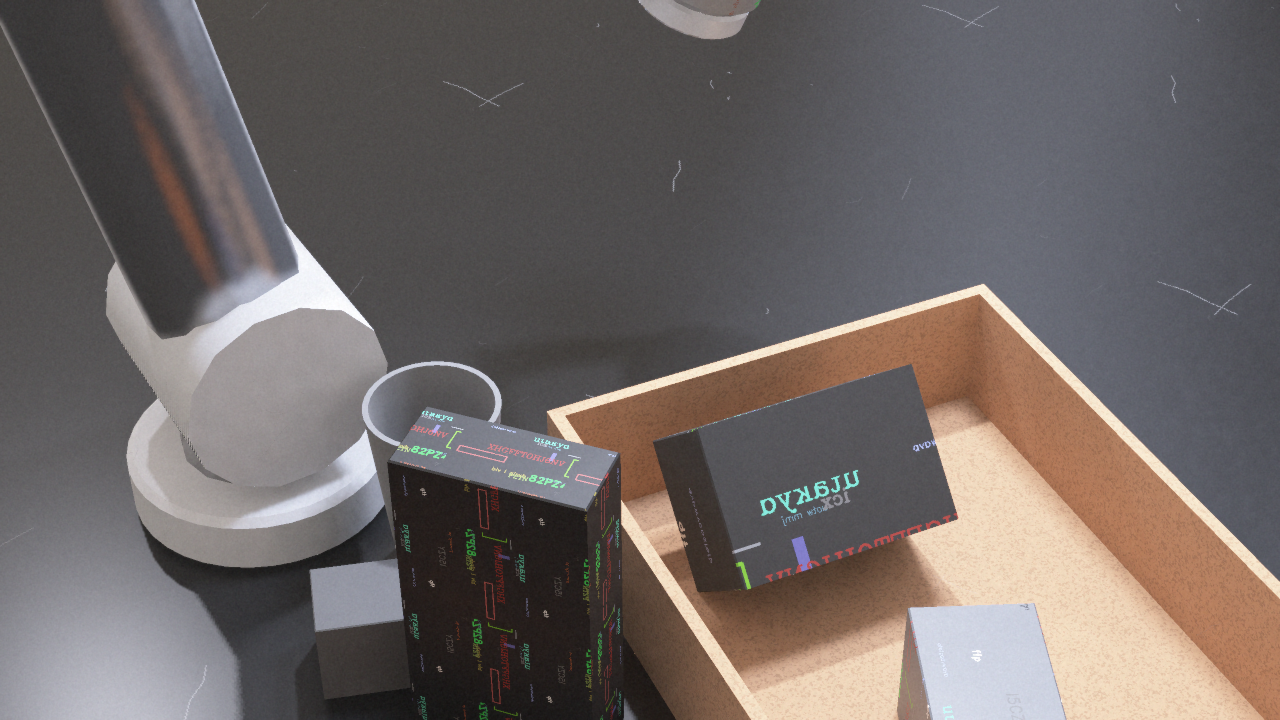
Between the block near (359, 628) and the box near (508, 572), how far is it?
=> approximately 114 mm
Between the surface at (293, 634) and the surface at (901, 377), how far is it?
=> approximately 329 mm
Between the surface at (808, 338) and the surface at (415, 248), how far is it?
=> approximately 308 mm
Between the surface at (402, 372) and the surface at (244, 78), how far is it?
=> approximately 494 mm
